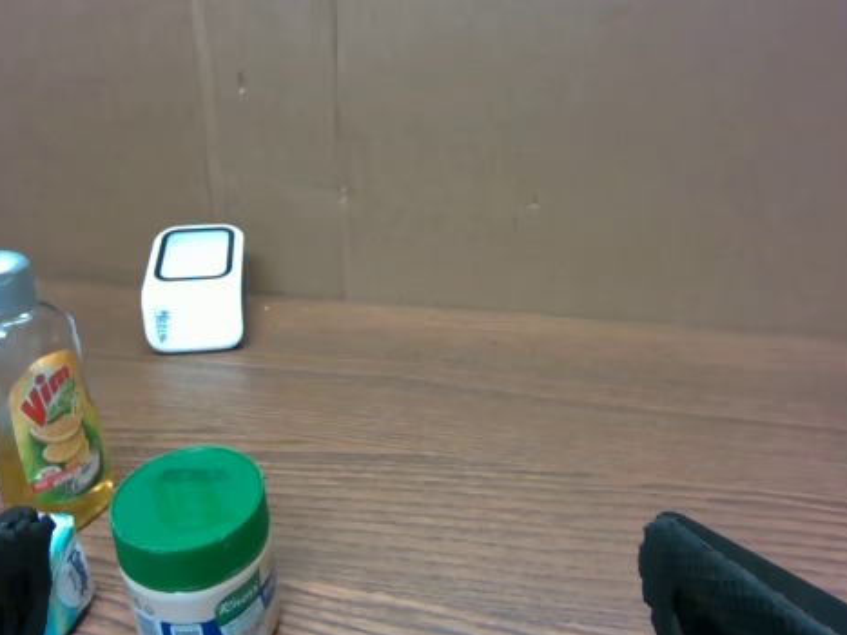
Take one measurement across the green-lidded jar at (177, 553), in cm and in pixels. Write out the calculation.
Actual size ≈ 6.0 cm
Endpoints: (118, 559), (268, 545)
Size in the image = sqrt((268 - 118)^2 + (559 - 545)^2) = 151 px
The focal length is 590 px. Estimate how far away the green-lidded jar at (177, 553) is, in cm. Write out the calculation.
Distance from the camera = focal length * actual size / size in the image = 590 * 6.0 / 151 = 23.4 cm
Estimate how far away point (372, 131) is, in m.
0.576
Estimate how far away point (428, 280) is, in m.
0.627
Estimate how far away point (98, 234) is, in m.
0.706
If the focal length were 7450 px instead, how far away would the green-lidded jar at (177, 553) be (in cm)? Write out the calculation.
Distance from the camera = focal length * actual size / size in the image = 7450 * 6.0 / 151 = 296.0 cm
